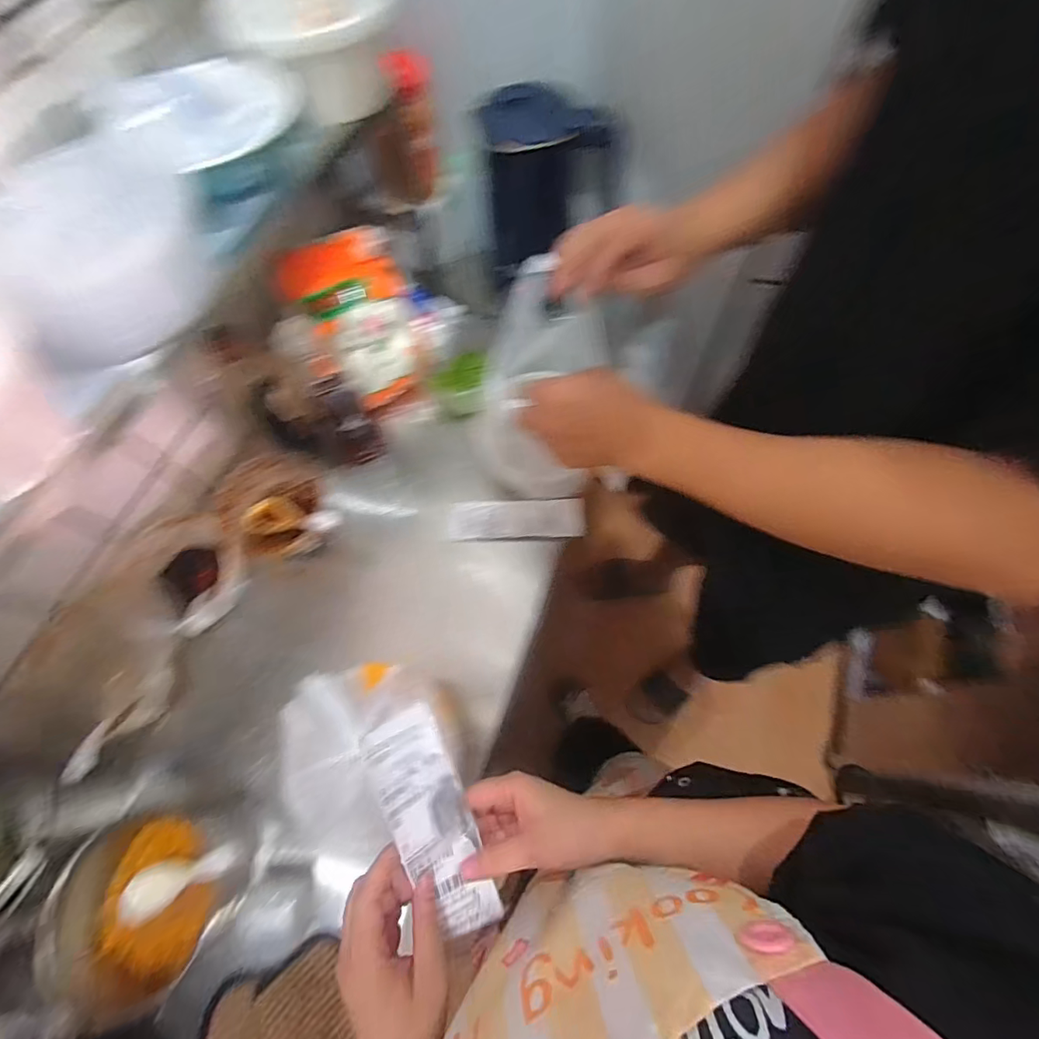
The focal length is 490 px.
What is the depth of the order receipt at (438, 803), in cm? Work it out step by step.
Endpoints: (382, 697), (473, 932)
Physical size ≈ 17.9 cm
Apparent size = √((473 − 382)² + (932 − 697)²) = 252 px
Depth = focal length × physical size / apparent size = 490 × 17.9 / 252 = 34.8 cm
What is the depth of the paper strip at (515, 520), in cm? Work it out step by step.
Endpoints: (447, 522), (584, 519)
Physical size ≈ 18.6 cm
Apparent size = √((584 − 447)² + (522 − 519)²) = 137 px
Depth = focal length × physical size / apparent size = 490 × 18.6 / 137 = 66.5 cm
